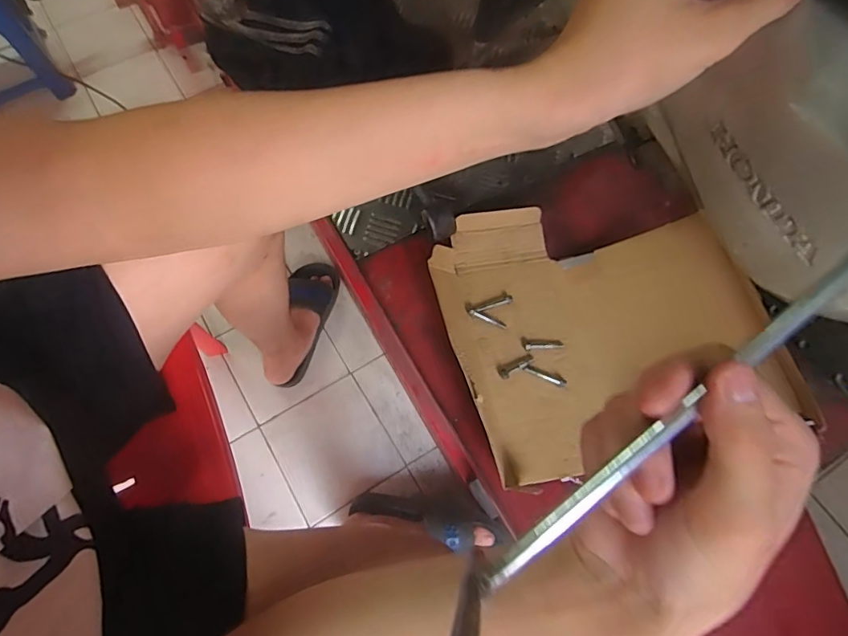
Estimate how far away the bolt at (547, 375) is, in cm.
49.2
